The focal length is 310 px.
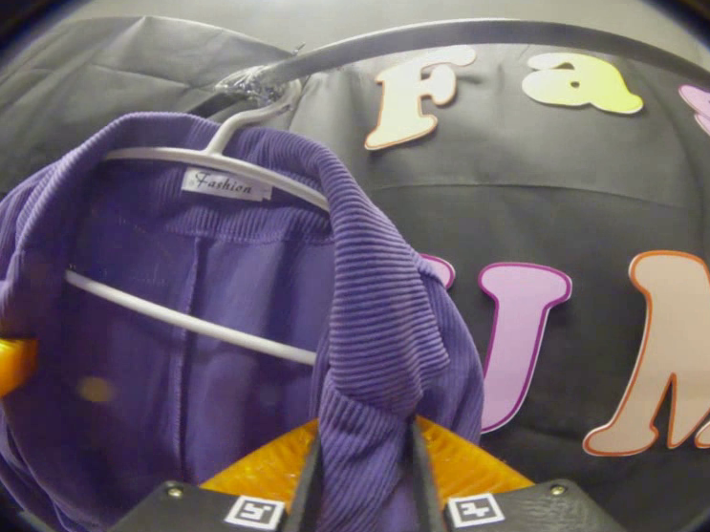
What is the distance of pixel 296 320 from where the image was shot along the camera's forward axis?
0.16 metres

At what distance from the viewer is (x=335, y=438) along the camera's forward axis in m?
0.10

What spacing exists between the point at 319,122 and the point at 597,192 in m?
0.68

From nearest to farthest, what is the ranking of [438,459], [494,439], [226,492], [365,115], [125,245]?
[226,492], [438,459], [125,245], [494,439], [365,115]

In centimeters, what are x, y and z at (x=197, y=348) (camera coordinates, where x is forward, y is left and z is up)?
(14.1, 8.4, -4.7)

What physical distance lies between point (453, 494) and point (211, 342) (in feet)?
0.44

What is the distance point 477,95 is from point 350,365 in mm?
624

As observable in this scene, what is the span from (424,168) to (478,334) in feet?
1.08

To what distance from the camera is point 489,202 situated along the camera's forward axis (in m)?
0.42

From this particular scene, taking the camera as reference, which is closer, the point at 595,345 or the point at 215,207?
the point at 215,207

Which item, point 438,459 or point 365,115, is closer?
point 438,459

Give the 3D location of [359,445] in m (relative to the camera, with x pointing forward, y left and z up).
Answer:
(0.099, -0.001, -0.078)

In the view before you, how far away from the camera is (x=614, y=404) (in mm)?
234

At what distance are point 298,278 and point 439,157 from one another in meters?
0.44

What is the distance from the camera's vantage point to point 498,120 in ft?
1.46

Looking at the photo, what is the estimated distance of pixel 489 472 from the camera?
0.07m

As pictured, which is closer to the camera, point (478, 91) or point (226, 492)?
point (226, 492)

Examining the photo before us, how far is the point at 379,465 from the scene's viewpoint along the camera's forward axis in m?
0.10

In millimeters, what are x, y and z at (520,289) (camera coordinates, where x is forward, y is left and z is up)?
(359, -217, -32)

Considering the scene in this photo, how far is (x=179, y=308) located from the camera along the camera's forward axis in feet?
0.47

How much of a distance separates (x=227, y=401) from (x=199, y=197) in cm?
12.7

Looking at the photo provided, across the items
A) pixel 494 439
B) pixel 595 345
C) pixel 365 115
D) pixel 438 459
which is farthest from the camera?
pixel 365 115

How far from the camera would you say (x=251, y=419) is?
0.13m
